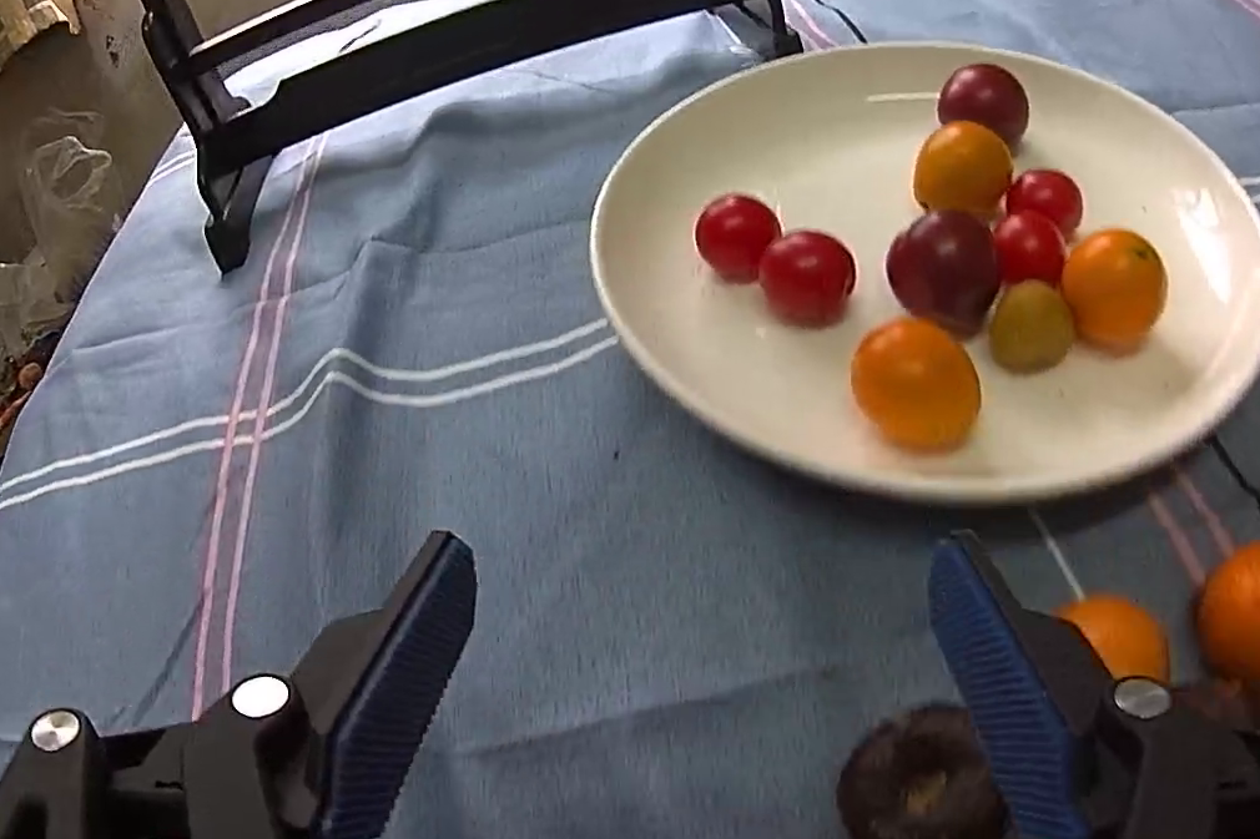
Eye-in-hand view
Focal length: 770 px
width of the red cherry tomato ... 0.031 meters
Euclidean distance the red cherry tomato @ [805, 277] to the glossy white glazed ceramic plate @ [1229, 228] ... 0.169 meters
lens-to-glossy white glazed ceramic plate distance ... 0.239 meters
